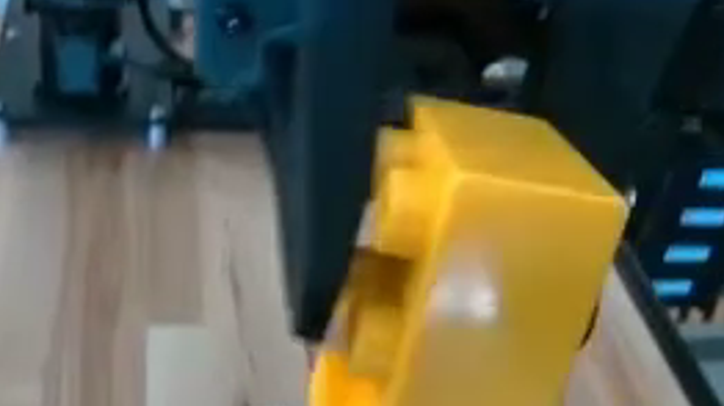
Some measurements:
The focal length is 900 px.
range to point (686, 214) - 80.3 cm
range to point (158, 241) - 57.8 cm
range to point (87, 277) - 54.2 cm
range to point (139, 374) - 48.7 cm
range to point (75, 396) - 46.9 cm
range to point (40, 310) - 51.4 cm
